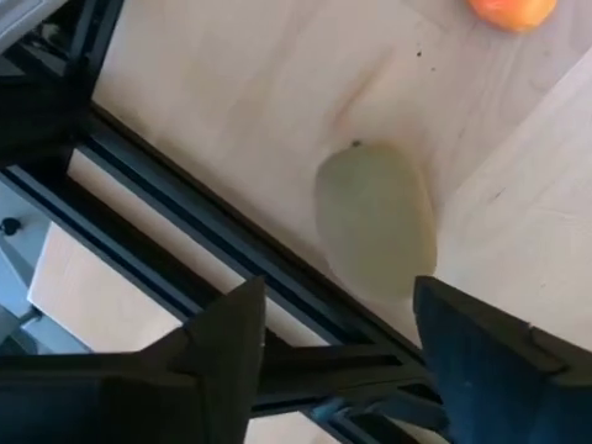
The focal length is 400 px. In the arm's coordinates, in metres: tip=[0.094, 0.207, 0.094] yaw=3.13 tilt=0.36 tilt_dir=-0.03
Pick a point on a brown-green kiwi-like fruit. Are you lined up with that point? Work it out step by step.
Brown-green kiwi-like fruit: at (375, 222)
Going straight down, the gripper lands at: (374, 228)
Gap right in the picture ≈ 0.000 m
Gap up in the picture ≈ 0.002 m
Picture right, in the arm's axes = (cos(yaw), sin(yaw)) = (cos(3.13), sin(3.13)) = (-1.000, 0.012)
Picture up, in the arm's axes = (-sin(yaw), cos(yaw)) = (-0.012, -1.000)
Move = gap right * picture right + gap up * picture up = 0.000 * (-1.000, 0.012) + 0.002 * (-0.012, -1.000) = (0.000, -0.002) m
New position = tip + move = (0.094, 0.207) + (0.000, -0.002) = (0.094, 0.205) m
Length of the move = sqrt(0.000^2 + (-0.002)^2) = 0.002 m
Lined up (within 0.02 m)? 0.002 < 0.02, so yes
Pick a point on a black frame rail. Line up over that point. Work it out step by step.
Black frame rail: at (212, 247)
Going straight down, the gripper lands at: (374, 228)
Gap right in the picture ≈ -0.089 m
Gap up in the picture ≈ -0.031 m
Picture right, in the arm's axes = (cos(yaw), sin(yaw)) = (cos(3.13), sin(3.13)) = (-1.000, 0.012)
Picture up, in the arm's axes = (-sin(yaw), cos(yaw)) = (-0.012, -1.000)
Move = gap right * picture right + gap up * picture up = -0.089 * (-1.000, 0.012) + (-0.031) * (-0.012, -1.000) = (0.089, 0.030) m
New position = tip + move = (0.094, 0.207) + (0.089, 0.030) = (0.183, 0.237) m
Length of the move = sqrt(0.089^2 + 0.030^2) = 0.094 m
Already lined up (within 0.02 m)? 0.094 >= 0.02, so no
